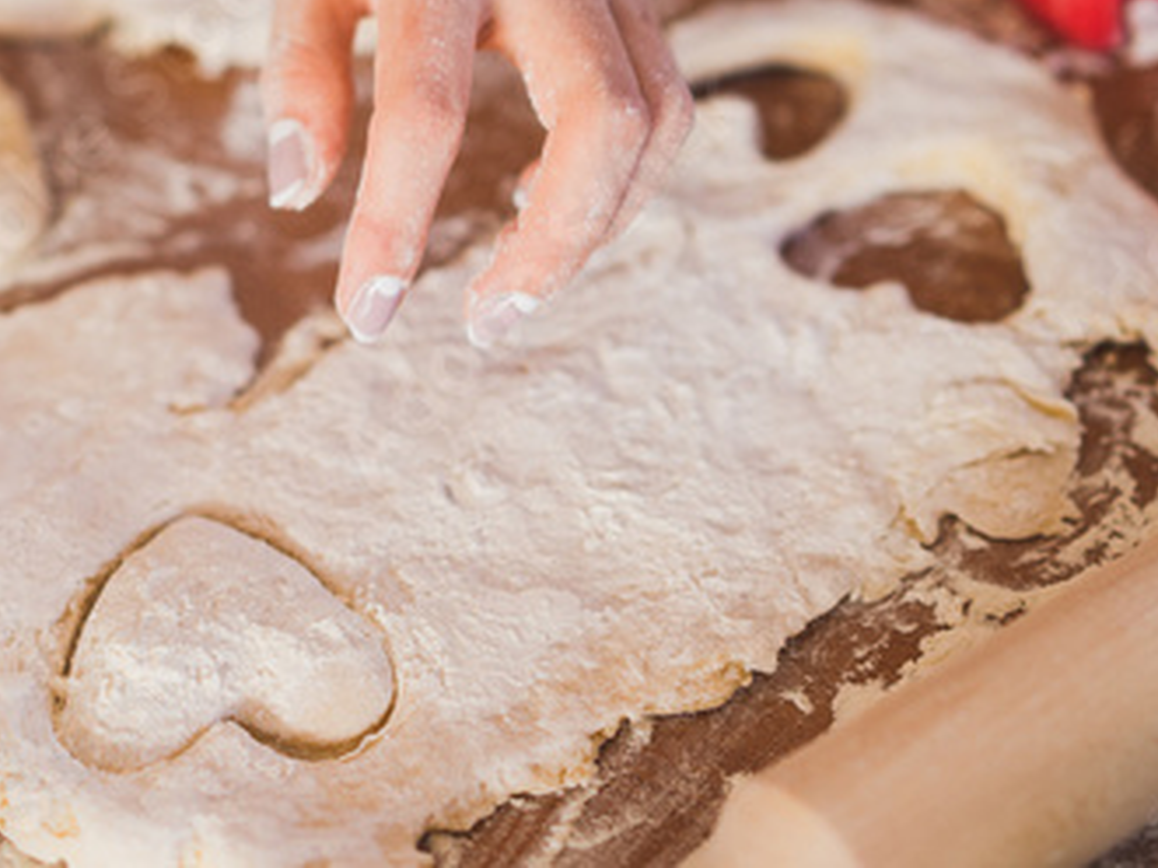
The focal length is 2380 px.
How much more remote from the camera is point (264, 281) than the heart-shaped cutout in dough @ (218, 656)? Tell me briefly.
8.8 centimeters more distance.
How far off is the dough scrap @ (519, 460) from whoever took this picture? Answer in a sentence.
It's roughly 48.5 centimeters from the lens.
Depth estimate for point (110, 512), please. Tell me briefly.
48.2 centimeters.
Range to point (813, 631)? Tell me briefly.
Depth: 46.0 centimeters.
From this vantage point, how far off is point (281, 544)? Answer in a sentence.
I'd estimate 47.4 centimeters.
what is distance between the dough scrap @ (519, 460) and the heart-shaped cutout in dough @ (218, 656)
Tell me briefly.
Straight line: 7.4 centimeters.
